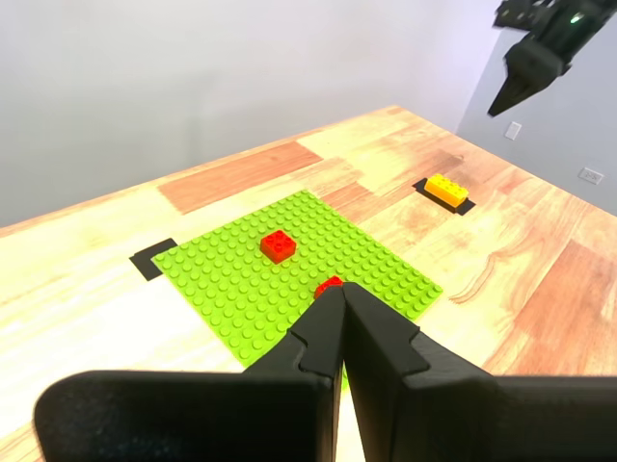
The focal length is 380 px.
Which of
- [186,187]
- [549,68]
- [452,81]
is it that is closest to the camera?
[549,68]

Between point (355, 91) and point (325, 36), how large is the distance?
1.141 ft

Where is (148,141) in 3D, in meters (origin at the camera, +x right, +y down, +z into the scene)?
(-0.457, -0.260, 1.100)

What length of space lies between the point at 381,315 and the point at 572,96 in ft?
8.948

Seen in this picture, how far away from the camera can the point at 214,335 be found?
0.376 meters

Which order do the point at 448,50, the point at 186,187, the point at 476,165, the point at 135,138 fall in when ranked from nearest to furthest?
the point at 186,187 → the point at 476,165 → the point at 135,138 → the point at 448,50

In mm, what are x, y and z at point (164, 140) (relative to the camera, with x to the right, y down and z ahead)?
(-424, -271, 1135)

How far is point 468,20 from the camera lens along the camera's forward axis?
2016 millimetres

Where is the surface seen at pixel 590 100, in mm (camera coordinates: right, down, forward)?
(1623, -739, 2138)

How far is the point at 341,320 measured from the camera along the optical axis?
0.080m

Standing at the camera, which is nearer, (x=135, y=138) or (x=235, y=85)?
(x=135, y=138)

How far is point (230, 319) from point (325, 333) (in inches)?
13.37

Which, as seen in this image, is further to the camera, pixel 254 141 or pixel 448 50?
pixel 448 50

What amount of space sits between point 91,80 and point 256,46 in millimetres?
506

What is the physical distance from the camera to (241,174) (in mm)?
599

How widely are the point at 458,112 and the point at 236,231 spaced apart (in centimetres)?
256.6

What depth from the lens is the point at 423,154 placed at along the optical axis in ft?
2.491

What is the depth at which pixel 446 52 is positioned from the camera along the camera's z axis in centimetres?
203.0

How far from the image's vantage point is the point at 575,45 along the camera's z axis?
0.453m

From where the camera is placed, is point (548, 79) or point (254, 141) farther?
point (254, 141)

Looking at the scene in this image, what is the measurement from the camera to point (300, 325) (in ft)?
0.244

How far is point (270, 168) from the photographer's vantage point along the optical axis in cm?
62.6

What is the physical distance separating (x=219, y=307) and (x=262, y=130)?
1.096 m
